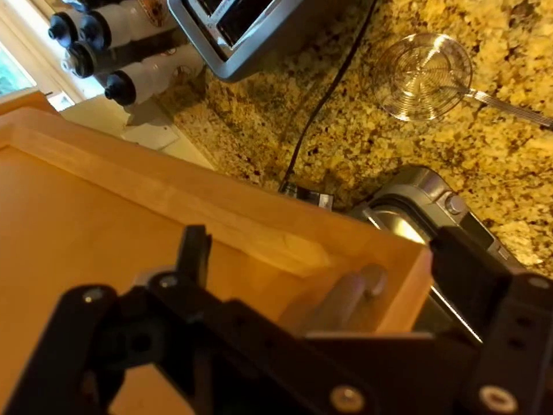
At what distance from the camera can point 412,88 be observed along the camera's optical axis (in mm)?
724

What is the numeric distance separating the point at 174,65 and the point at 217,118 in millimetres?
165

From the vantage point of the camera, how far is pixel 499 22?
2.019 ft

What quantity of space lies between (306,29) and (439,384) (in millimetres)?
660

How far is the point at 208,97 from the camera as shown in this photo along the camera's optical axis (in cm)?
99.0

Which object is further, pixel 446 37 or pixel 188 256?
pixel 446 37

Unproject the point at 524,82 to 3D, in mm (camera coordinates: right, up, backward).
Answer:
(354, 180, -636)

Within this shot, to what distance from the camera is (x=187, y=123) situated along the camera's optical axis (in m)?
0.947

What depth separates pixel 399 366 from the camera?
0.089 meters

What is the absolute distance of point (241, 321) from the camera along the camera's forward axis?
9.1cm

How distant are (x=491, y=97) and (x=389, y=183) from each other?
0.209 meters

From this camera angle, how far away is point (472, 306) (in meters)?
0.139

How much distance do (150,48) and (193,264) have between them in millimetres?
856

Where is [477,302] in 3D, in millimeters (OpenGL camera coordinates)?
(62, -30, -136)

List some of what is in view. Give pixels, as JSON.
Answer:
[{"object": "wire strainer", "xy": [423, 77]}, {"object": "handle", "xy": [344, 299]}]

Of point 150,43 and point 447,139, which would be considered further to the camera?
point 150,43

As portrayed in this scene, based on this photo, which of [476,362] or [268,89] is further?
[268,89]

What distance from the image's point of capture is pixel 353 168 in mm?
868
